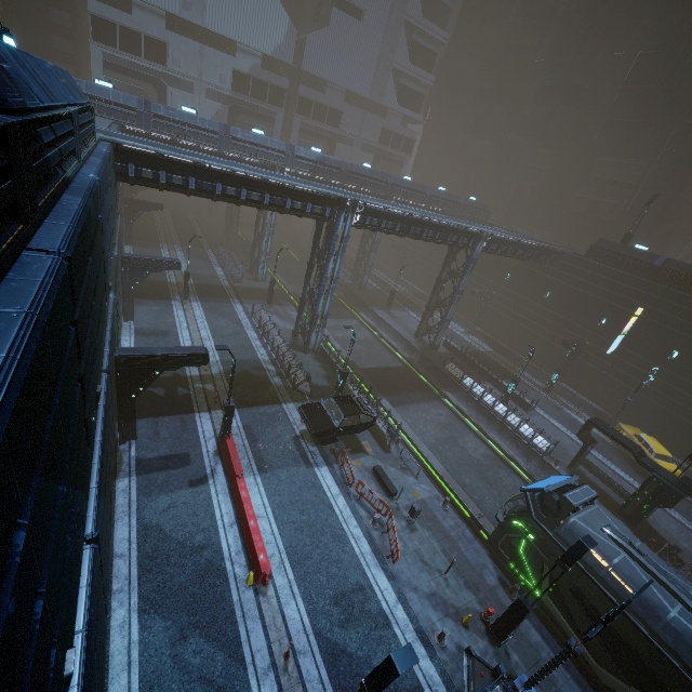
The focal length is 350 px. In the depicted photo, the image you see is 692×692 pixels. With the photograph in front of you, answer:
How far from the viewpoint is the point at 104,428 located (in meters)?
9.53

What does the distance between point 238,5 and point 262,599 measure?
62912 millimetres

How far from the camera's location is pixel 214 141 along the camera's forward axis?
29.6 m

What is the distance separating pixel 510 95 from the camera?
5544cm

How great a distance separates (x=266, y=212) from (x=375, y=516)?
99.5 ft

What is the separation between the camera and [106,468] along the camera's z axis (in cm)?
958

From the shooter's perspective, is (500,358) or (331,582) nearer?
(331,582)

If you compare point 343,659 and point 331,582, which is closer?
point 343,659

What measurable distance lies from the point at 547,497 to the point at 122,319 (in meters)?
28.0

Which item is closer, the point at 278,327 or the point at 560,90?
the point at 278,327

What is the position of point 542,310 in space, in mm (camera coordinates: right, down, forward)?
(21677, -3882, 38219)

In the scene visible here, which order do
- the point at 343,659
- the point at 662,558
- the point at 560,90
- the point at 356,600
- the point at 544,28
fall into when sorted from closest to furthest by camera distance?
the point at 343,659 < the point at 356,600 < the point at 662,558 < the point at 560,90 < the point at 544,28

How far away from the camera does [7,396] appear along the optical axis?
236 centimetres

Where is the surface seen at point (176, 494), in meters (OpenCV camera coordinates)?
(-7.18, 6.30, 14.67)

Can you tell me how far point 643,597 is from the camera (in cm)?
1269

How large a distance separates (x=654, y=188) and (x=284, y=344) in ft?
157

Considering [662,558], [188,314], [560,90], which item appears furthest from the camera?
[560,90]

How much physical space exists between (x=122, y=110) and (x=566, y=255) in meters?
41.8

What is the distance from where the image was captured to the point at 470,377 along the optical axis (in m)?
31.8

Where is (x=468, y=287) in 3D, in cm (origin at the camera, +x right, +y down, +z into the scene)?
(1652, -793, 4656)

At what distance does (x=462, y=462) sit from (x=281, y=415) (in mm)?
12300

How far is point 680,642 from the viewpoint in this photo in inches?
469

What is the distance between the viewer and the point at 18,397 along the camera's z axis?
246cm
